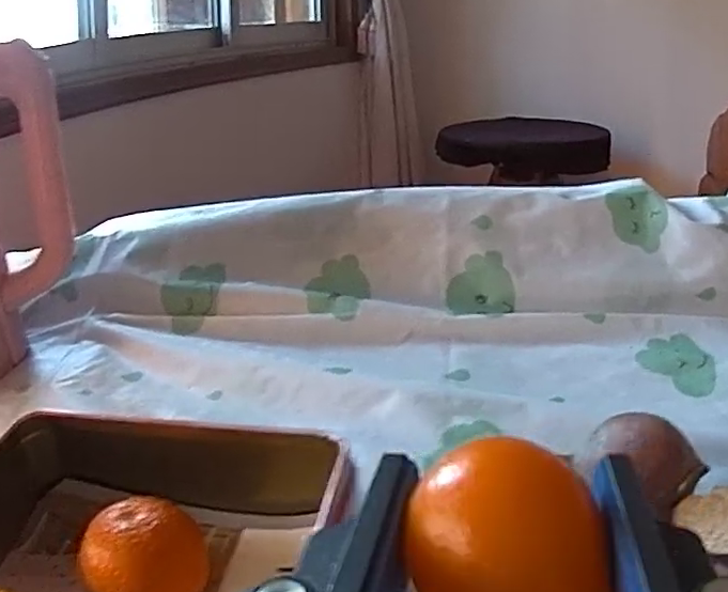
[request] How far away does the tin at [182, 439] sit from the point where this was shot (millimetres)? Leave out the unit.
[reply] 239
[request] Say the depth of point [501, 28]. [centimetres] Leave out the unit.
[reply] 235.6
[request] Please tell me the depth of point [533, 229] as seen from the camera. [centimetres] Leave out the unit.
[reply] 42.5
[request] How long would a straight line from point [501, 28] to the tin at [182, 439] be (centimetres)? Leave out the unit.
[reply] 245.4
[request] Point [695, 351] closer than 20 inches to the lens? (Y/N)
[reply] Y.
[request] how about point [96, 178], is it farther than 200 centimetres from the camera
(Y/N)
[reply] N.
